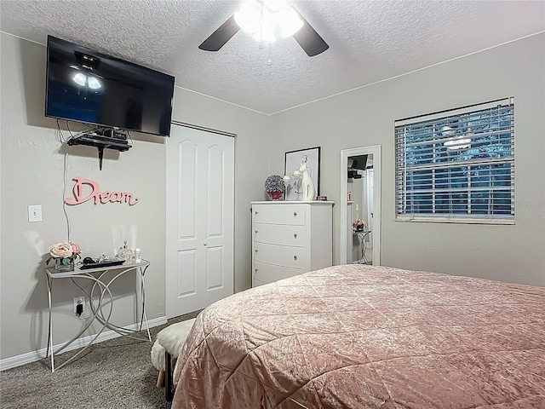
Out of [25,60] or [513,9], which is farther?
[25,60]

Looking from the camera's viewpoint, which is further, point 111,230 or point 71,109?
point 111,230

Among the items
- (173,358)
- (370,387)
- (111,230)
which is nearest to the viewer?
(370,387)

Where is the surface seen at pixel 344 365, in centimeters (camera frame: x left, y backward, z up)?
(-22, -94, -50)

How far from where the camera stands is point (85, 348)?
8.48 ft

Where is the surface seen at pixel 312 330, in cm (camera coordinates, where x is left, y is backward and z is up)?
(-15, -116, -48)

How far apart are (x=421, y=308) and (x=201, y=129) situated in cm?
307

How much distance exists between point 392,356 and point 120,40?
2.83 m

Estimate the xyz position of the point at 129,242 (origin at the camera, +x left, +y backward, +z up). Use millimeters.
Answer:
(1418, -2988, -374)

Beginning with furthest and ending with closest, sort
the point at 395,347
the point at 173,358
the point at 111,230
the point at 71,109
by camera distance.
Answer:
the point at 111,230, the point at 71,109, the point at 173,358, the point at 395,347

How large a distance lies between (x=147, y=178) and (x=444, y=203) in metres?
2.91

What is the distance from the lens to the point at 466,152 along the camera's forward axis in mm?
2680

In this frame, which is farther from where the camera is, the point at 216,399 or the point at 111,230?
the point at 111,230

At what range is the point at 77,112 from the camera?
7.89ft

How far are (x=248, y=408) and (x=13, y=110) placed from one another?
2.73m

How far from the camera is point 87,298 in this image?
2713mm

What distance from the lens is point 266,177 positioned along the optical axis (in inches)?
172

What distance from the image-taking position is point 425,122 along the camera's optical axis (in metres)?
2.91

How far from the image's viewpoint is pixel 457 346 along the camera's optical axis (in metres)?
1.03

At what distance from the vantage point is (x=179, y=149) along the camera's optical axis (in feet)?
11.3

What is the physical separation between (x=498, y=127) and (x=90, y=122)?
3369 millimetres

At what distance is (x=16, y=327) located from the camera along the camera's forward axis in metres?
2.36

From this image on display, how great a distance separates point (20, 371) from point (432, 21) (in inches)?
155
